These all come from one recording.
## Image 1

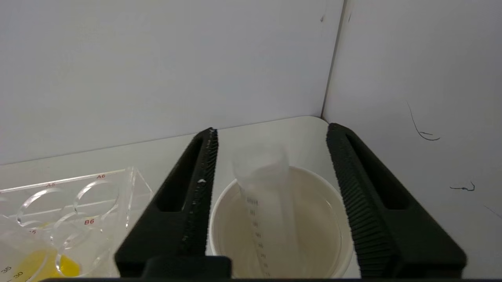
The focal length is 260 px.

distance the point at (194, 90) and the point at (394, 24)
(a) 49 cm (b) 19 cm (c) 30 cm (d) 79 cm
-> (b) 19 cm
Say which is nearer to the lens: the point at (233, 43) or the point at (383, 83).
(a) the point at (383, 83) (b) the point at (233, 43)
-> (a) the point at (383, 83)
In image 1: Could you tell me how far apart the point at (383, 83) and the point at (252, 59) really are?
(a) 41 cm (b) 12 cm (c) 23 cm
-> (b) 12 cm
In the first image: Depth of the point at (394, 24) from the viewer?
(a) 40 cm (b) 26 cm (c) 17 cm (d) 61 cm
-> (c) 17 cm
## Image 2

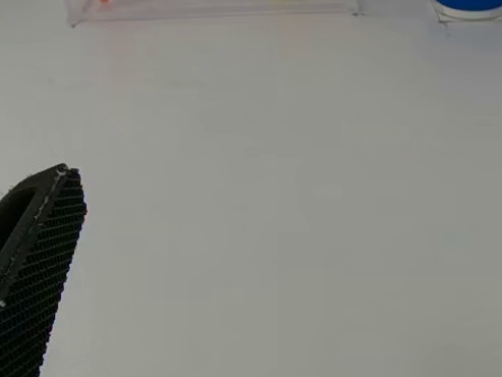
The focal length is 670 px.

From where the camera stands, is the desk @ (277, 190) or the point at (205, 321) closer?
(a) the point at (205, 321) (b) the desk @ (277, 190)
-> (a) the point at (205, 321)
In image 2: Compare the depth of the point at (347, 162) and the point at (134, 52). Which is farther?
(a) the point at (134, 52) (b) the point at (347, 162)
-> (a) the point at (134, 52)
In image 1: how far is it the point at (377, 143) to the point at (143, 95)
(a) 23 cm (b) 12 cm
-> (a) 23 cm
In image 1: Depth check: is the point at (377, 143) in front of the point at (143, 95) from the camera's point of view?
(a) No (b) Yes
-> (b) Yes
